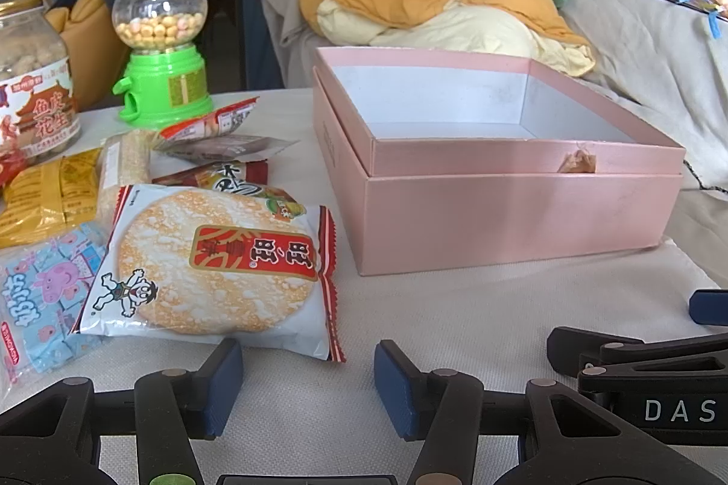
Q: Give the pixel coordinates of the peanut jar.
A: [11, 82]
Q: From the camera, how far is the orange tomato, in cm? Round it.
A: I don't see any orange tomato in this image.
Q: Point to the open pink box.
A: [515, 202]
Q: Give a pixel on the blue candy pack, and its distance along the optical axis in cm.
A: [32, 292], 17 cm
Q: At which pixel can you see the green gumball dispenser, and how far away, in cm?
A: [162, 45], 35 cm
